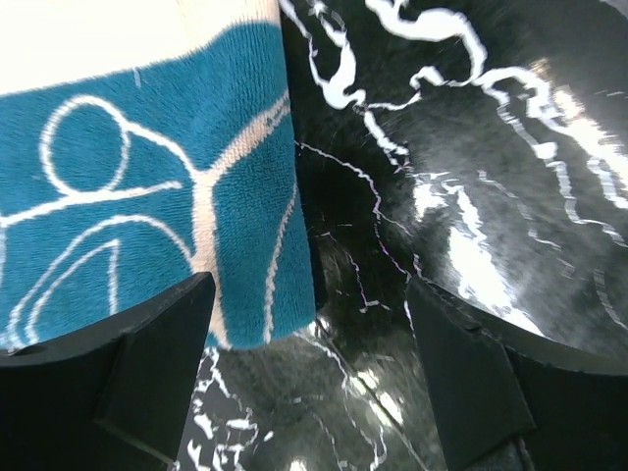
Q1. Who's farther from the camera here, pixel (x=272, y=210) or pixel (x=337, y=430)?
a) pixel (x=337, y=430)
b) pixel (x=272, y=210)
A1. a

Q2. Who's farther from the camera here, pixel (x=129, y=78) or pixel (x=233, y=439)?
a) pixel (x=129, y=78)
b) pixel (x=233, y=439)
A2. b

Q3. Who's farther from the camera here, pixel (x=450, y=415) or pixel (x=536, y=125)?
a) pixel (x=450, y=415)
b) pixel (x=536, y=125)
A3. b

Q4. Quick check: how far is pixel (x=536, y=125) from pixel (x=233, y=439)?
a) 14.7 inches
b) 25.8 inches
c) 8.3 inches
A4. c

